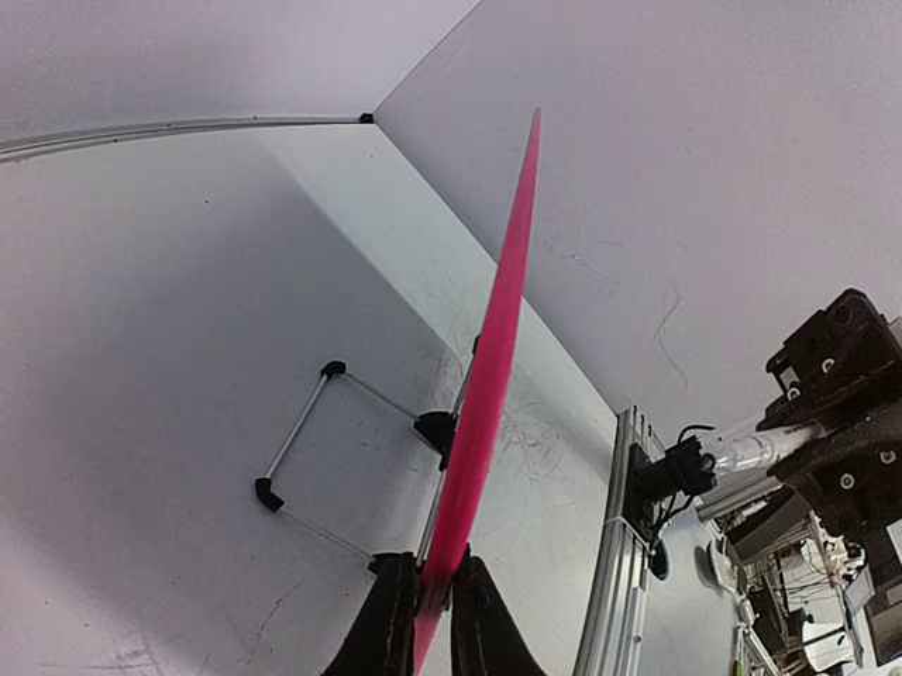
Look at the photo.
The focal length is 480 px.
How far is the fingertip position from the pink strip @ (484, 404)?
about 4.4 centimetres

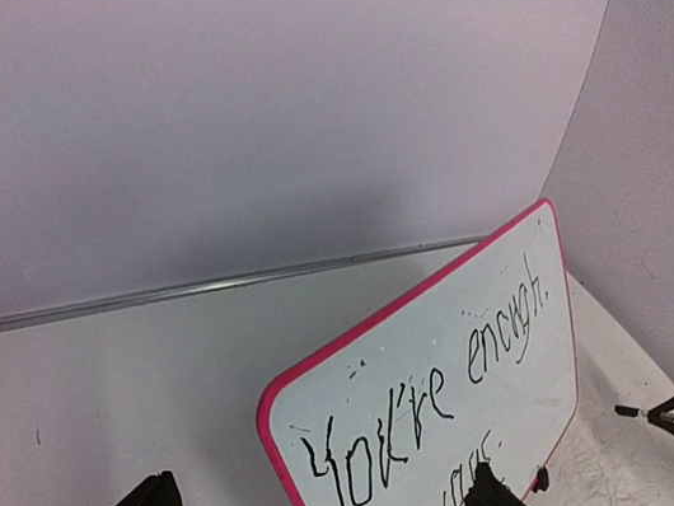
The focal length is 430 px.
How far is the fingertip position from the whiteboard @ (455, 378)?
about 24.4 centimetres

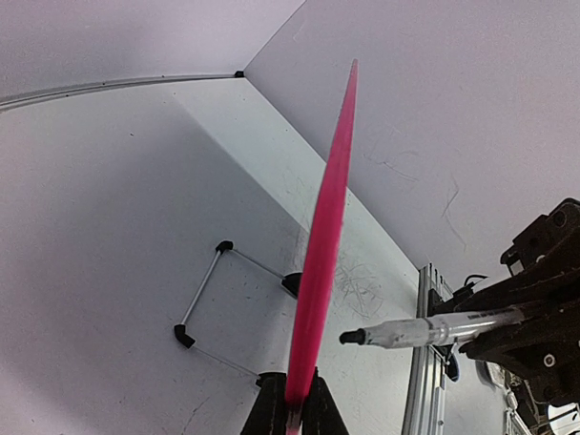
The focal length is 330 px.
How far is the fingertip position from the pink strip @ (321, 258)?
about 5.3 centimetres

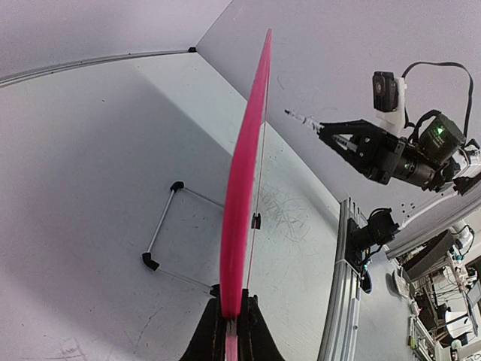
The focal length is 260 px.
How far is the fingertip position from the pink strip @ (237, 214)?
about 4.9 centimetres

